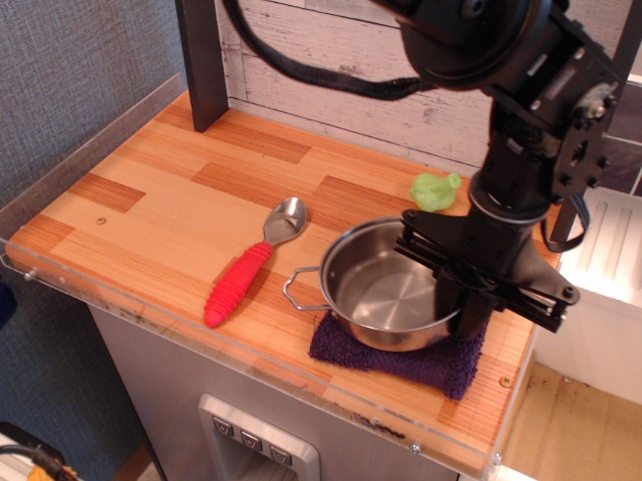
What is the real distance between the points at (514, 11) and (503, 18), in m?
0.004
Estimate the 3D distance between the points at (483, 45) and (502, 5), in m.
0.012
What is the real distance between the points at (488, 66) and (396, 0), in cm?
3.7
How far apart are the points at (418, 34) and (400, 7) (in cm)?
3.3
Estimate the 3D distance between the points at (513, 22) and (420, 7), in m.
0.033
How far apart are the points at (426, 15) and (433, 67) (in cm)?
3.3
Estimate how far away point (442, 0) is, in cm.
16.1
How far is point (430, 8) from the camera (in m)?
0.160
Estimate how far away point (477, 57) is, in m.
0.183
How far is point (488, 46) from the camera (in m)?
0.181
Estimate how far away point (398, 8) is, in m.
0.167
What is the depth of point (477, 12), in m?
0.172
